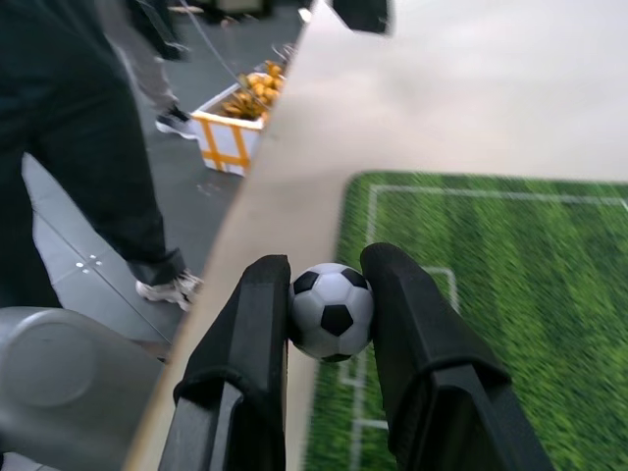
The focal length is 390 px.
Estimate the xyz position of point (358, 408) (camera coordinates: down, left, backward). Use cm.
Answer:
(5.5, -1.6, -12.3)

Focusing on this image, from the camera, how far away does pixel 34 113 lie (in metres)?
0.51

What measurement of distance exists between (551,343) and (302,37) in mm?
341

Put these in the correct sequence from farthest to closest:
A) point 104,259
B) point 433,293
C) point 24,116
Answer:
point 104,259, point 24,116, point 433,293

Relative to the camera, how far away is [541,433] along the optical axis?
0.364 feet

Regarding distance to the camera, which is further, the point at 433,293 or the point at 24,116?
the point at 24,116

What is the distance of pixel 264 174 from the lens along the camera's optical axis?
0.714 feet

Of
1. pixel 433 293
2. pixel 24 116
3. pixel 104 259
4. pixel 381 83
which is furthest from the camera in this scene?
pixel 104 259

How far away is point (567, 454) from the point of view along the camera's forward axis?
0.350 ft

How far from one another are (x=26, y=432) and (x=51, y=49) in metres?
0.46

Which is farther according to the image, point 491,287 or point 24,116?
point 24,116

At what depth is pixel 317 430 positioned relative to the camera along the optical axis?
4.72 inches

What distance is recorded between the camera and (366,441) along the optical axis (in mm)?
116

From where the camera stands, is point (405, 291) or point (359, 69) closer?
point (405, 291)

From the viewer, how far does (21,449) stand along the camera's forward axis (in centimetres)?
23.8

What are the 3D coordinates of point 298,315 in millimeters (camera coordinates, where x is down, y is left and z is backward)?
(17, 2, -84)

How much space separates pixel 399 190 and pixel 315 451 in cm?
12.5

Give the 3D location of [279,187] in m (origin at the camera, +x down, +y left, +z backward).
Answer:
(-0.025, 0.016, -0.208)

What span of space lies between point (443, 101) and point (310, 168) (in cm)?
11.0

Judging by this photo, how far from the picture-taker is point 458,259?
15.9cm

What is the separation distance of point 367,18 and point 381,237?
98mm

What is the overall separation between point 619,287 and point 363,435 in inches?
4.32

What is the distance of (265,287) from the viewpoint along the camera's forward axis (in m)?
0.08
